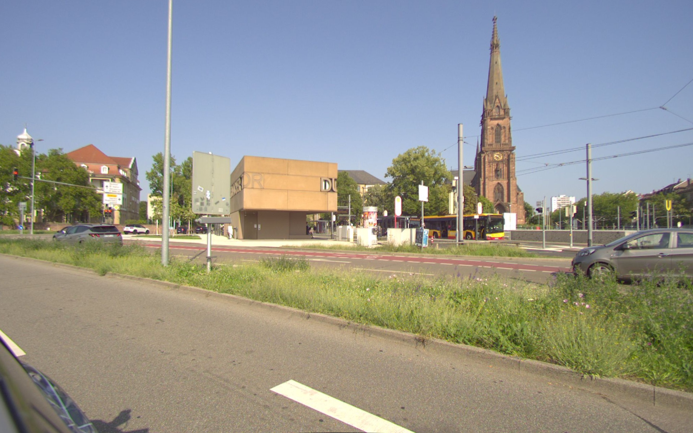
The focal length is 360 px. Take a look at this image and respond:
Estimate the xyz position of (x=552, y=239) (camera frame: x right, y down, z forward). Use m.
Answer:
(24.07, 2.63, 41.02)

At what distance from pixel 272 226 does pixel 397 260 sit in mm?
23357

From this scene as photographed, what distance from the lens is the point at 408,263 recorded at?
562 inches

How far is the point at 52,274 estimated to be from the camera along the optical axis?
11.1m

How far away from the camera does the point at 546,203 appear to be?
2642 cm

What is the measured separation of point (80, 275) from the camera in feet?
34.6

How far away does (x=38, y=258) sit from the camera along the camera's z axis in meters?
14.3

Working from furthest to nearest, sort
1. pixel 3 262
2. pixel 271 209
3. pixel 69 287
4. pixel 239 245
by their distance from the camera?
pixel 271 209 → pixel 239 245 → pixel 3 262 → pixel 69 287

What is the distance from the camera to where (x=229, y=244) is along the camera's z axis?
102 feet

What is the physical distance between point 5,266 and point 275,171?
21.9 m

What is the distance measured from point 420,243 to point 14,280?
1535 centimetres

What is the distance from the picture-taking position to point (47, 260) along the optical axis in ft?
45.0

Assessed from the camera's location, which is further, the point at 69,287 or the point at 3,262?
the point at 3,262

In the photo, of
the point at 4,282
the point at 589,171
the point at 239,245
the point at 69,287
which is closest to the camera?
the point at 69,287

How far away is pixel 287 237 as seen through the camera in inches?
1470

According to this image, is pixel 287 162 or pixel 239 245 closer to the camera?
pixel 239 245

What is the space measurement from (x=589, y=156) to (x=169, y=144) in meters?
26.4

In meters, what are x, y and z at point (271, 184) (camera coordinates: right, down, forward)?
(-6.45, -2.72, 33.28)

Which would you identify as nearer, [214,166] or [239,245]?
[214,166]

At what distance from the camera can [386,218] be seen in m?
47.5

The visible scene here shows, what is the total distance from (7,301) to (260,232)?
29.2 meters

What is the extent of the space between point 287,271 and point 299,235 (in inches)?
1149

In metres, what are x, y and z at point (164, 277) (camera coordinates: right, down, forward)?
(-4.23, 1.44, 8.60)
